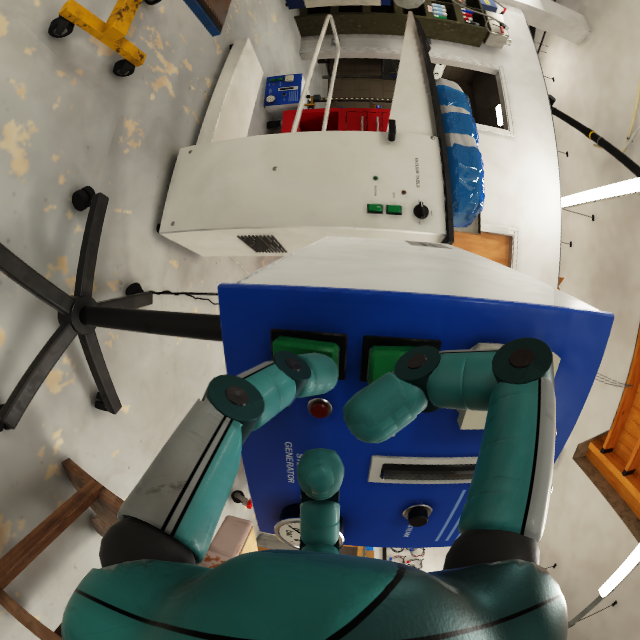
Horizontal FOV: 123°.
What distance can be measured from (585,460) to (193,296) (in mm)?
4502

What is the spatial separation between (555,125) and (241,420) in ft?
17.632

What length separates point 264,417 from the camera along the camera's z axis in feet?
0.296

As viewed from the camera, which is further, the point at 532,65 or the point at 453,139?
the point at 532,65

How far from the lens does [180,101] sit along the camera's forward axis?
0.800 m

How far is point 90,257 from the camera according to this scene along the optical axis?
0.487 meters

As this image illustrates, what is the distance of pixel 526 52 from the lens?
1.687 m

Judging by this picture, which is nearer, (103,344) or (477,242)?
(103,344)

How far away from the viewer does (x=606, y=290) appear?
90.42 inches

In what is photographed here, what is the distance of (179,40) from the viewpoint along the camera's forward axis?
65.9 centimetres

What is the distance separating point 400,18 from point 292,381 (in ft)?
10.707

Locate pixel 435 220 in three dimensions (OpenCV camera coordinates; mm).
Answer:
(302, -260, 711)

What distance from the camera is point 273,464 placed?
7.80 inches

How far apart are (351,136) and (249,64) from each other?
879 millimetres

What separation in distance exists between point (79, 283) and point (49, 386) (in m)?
0.261

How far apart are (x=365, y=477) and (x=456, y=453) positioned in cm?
6.6

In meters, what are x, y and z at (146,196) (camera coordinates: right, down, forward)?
(-0.542, -0.386, 0.767)

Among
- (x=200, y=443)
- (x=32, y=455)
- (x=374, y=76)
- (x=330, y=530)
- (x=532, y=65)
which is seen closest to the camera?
(x=200, y=443)

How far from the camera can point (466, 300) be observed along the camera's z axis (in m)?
0.140

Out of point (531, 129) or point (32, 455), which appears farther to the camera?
point (531, 129)

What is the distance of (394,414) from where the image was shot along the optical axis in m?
0.088

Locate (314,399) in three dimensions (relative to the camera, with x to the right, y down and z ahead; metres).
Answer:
(-0.003, 0.046, 0.170)

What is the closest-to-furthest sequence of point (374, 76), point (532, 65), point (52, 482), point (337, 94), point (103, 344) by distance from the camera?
point (52, 482)
point (103, 344)
point (532, 65)
point (374, 76)
point (337, 94)
